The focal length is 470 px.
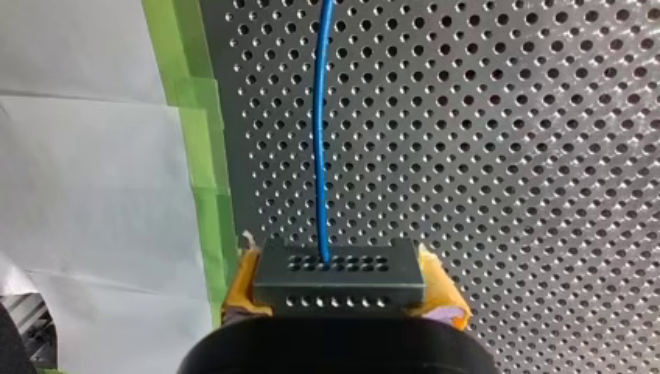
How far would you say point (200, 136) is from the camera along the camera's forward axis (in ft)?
1.437

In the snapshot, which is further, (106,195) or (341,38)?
(106,195)

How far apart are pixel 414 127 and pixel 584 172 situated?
14.4 centimetres

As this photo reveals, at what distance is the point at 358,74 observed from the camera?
38.2cm

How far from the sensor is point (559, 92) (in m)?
0.362

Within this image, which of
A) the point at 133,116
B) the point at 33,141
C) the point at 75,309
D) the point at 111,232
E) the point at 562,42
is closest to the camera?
the point at 562,42

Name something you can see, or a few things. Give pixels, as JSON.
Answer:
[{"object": "black perforated connector block", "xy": [338, 270]}, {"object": "thin blue cable", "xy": [321, 141]}]

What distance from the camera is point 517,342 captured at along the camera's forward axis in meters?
0.490

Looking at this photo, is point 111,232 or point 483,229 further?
point 111,232

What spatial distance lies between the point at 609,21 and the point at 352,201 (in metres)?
0.246

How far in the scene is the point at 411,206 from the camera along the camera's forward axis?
43.8cm

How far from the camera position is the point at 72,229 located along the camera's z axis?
21.67 inches

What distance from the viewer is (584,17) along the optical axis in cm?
33.4

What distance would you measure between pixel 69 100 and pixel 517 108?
40.5cm

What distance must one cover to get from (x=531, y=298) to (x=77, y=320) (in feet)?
1.891

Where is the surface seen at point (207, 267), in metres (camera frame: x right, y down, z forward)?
(-0.137, 0.074, 0.518)

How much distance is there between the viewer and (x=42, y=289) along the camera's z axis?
0.631 m

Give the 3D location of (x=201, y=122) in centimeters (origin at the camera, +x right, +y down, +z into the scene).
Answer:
(-12.0, -7.1, 43.0)
